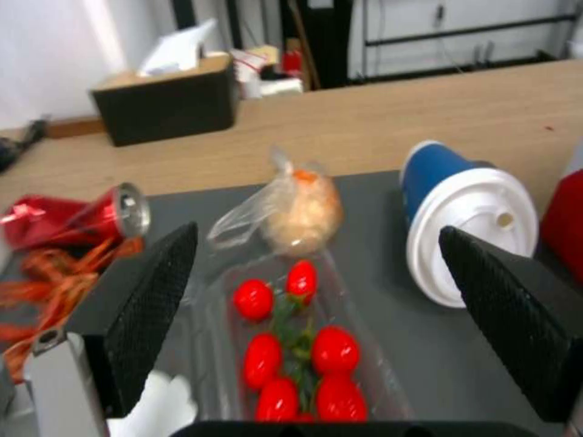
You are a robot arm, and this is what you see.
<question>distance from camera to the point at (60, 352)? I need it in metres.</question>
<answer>0.07 metres</answer>
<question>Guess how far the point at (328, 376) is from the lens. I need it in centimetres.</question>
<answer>19 centimetres</answer>
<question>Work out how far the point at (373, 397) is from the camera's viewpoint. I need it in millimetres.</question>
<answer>197 millimetres</answer>
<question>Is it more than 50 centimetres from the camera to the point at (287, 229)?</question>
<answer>No</answer>
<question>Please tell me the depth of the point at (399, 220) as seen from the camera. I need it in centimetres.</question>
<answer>32 centimetres</answer>
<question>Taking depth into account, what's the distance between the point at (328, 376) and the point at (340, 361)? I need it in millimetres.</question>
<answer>12 millimetres</answer>
